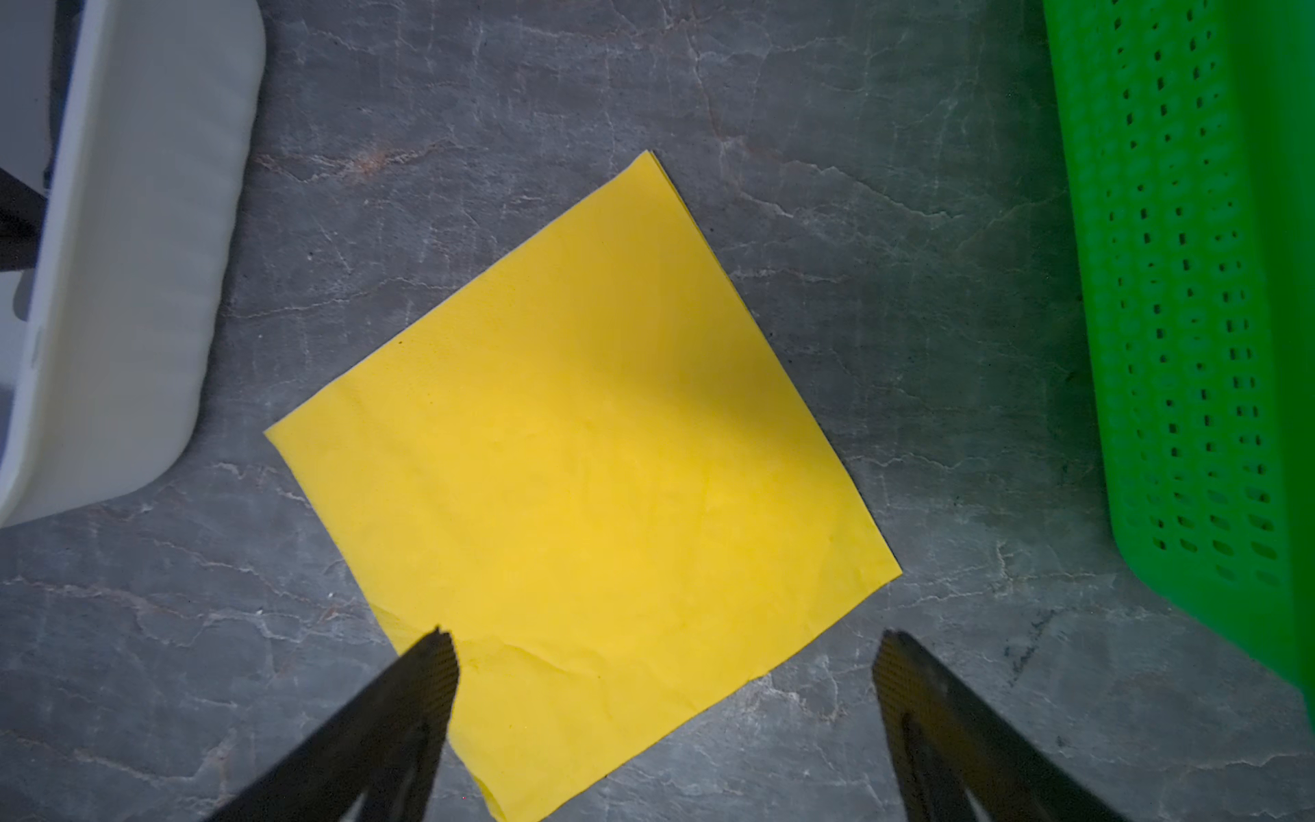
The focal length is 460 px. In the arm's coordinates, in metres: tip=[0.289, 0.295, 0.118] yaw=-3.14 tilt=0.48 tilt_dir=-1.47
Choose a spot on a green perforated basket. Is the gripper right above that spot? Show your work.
Green perforated basket: pixel (1185, 83)
Going straight down, the gripper lands at: (671, 526)
Error right in the image ≈ 0.147 m
Error up in the image ≈ 0.134 m
Image right, in the arm's axes = (cos(yaw), sin(yaw)) = (cos(-3.14), sin(-3.14)) = (-1.000, -0.002)
Image up, in the arm's axes = (-sin(yaw), cos(yaw)) = (0.002, -1.000)
Move = error right × image right + error up × image up = 0.147 × (-1.000, -0.002) + 0.134 × (0.002, -1.000) = (-0.147, -0.134) m
Target = tip + move = (0.289, 0.295) + (-0.147, -0.134) = (0.142, 0.161) m
Length of the move = √((-0.147)² + (-0.134)²) = 0.199 m
Lined up (within 0.02 m)? 0.199 ≥ 0.02, so no
